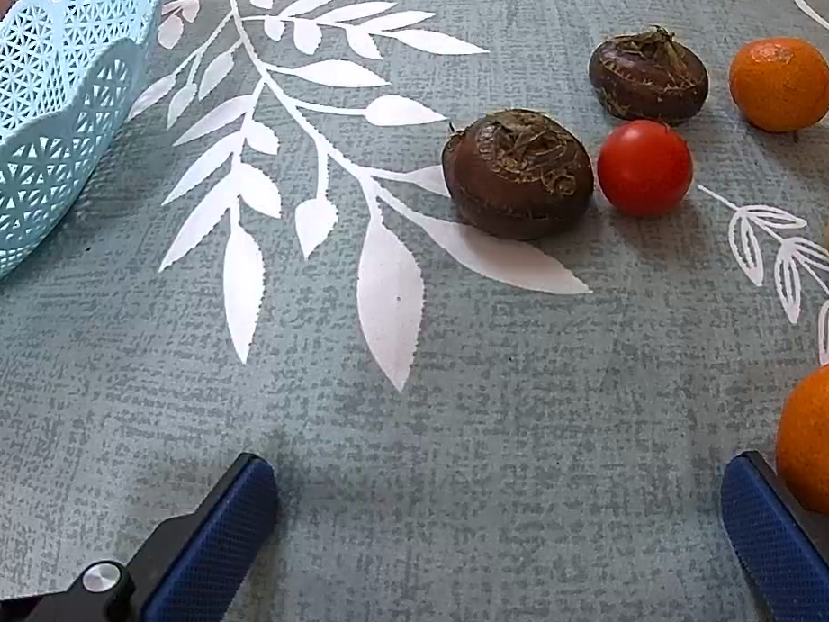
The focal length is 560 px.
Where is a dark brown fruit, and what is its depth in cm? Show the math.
Position in the image: (518, 172)
Opposite edges: (452, 196), (585, 152)
Size in the image = sqrt((585 - 452)^2 + (196 - 152)^2) = 140 px
Real size: about 3.8 cm
Depth = focal length * real size / size in the image = 560 * 3.8 / 140 = 15.2 cm
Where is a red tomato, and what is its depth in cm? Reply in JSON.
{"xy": [643, 164], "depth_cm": 14.3}
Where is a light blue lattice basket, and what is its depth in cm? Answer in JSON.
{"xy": [38, 123], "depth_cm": 9.9}
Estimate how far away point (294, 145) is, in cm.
17.8
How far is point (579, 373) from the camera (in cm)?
12.8
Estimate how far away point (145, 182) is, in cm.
17.4
